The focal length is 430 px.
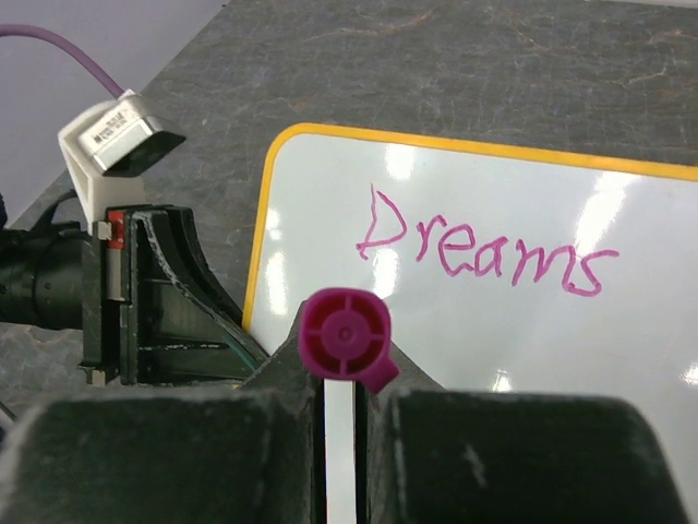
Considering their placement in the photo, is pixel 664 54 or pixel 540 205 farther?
pixel 664 54

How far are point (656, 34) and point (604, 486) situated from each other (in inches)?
22.82

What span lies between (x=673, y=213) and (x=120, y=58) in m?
0.720

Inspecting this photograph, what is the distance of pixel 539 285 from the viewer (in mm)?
197

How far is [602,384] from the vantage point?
0.189 meters

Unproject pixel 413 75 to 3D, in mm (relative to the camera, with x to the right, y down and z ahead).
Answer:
(79, -220, 500)

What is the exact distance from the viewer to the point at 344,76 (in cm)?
52.6

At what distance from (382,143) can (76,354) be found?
1.212 feet

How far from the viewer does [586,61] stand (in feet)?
1.484

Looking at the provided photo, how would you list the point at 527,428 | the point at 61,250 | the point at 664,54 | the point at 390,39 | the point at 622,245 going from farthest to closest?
the point at 390,39 → the point at 664,54 → the point at 61,250 → the point at 622,245 → the point at 527,428

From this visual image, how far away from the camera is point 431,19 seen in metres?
0.544

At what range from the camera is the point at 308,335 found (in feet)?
0.215

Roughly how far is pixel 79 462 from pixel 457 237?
19.5 cm

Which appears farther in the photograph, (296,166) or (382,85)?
(382,85)

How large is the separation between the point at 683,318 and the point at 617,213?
0.051 meters

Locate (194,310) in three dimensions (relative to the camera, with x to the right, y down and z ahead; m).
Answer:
(-0.088, 0.028, 0.246)

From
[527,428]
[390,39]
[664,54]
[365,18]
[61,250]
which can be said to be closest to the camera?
[527,428]

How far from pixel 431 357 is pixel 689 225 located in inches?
4.94

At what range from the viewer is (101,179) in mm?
220

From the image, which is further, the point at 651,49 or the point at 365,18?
the point at 365,18

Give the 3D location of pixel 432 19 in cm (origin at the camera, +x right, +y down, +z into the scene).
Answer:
(11.0, -31.3, 54.4)

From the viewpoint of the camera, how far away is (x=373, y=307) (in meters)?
0.065

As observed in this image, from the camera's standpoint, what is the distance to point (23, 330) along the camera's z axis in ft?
1.445
